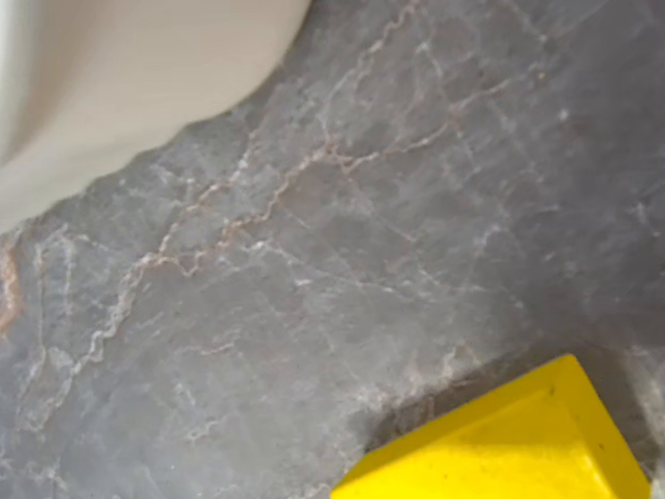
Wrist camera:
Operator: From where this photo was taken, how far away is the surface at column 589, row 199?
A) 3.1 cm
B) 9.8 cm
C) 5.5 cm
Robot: B)
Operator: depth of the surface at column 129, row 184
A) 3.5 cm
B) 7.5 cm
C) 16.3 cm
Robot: C)
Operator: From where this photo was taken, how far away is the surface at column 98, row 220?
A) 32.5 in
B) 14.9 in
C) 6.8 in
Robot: C)
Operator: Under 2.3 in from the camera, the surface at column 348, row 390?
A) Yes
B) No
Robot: B)
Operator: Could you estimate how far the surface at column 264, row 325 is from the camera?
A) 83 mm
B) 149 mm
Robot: B)
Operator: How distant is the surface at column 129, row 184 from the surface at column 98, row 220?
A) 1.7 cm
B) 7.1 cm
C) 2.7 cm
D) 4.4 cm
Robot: A)
